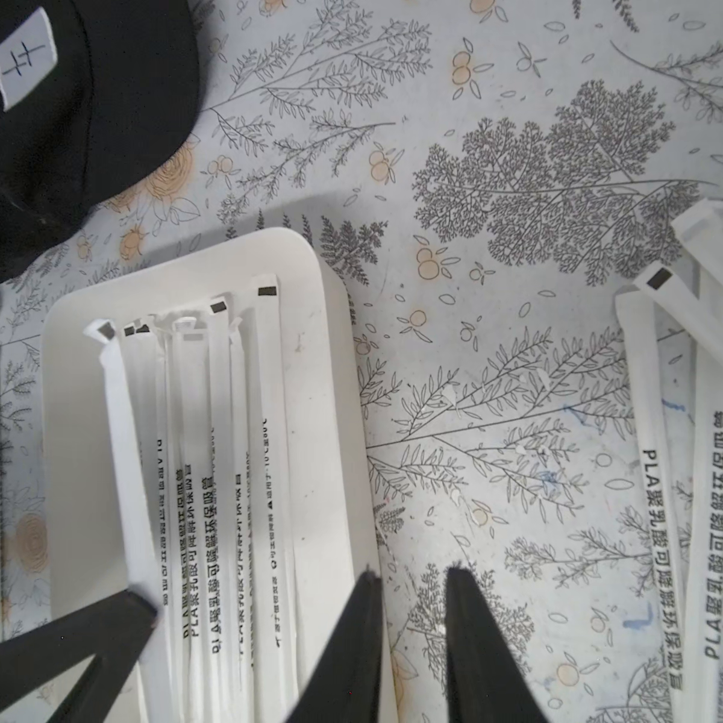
1. Tell me the gap between the fingertips and the black cap.
a. 0.532 meters
b. 0.828 meters
c. 0.342 meters
d. 0.220 meters
c.
